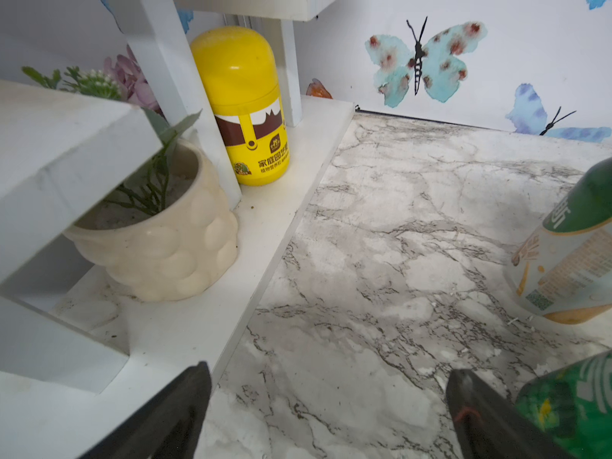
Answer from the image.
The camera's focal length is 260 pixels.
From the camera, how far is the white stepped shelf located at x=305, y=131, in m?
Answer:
Approximately 0.344 m.
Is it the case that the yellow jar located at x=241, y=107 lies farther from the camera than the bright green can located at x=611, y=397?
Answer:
Yes.
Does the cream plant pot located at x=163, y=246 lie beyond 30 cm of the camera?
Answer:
No.
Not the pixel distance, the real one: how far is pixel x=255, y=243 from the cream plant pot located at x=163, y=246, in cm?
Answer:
Approximately 8.4 cm.
